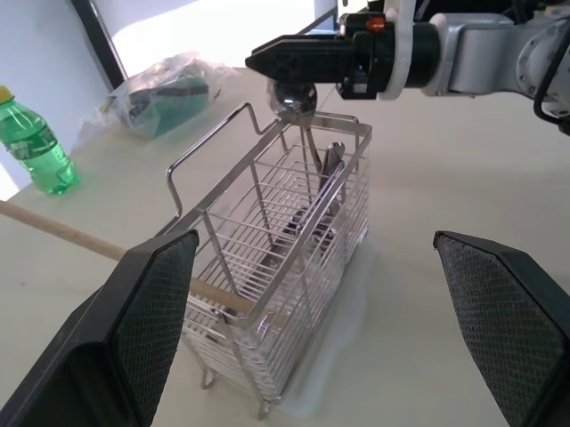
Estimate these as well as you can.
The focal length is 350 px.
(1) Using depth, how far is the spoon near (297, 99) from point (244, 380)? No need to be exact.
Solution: Around 21 cm.
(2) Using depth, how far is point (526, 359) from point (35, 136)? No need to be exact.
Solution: Around 58 cm.
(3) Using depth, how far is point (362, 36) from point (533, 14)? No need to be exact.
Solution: Around 13 cm.
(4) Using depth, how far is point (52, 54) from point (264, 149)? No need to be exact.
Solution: Around 74 cm.
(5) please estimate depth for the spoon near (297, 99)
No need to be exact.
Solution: The spoon near (297, 99) sits about 25 cm away.
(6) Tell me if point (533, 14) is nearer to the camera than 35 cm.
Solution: yes
